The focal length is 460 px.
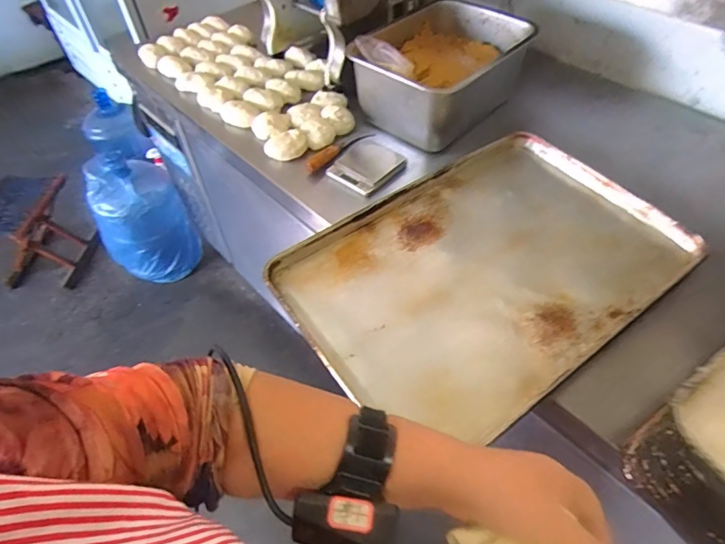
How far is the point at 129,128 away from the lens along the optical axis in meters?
1.76

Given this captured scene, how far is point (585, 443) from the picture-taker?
1.898ft

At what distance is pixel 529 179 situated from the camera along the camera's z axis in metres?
0.86

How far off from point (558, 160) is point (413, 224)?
0.33m

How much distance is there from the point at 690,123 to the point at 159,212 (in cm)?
148.5

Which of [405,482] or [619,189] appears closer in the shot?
[405,482]

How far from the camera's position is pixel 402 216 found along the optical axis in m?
0.80

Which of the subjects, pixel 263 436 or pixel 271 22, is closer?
pixel 263 436

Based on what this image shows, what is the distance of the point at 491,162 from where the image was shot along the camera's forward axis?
0.89m

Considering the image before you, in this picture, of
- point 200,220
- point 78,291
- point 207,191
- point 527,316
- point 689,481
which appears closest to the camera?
point 689,481

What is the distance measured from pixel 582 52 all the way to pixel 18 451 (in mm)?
1313

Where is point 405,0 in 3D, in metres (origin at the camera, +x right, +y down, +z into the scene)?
(0.100, -0.624, 1.037)

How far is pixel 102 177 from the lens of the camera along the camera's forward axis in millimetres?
1522

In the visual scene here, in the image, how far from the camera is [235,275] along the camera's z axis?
168.8cm

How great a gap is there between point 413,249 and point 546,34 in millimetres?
791

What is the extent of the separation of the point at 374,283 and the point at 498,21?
0.68m

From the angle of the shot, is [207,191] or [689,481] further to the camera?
[207,191]

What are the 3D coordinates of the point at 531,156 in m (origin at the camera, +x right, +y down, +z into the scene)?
(0.334, -0.228, 0.892)

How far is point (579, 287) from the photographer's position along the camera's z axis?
689 mm

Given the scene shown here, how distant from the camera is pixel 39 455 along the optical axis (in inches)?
8.65

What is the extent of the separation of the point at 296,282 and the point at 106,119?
4.961ft

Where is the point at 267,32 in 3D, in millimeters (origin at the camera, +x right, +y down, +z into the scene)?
(-237, -596, 1128)

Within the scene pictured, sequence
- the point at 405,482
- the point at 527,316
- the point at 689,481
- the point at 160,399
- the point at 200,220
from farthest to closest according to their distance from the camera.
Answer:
the point at 200,220
the point at 527,316
the point at 689,481
the point at 405,482
the point at 160,399
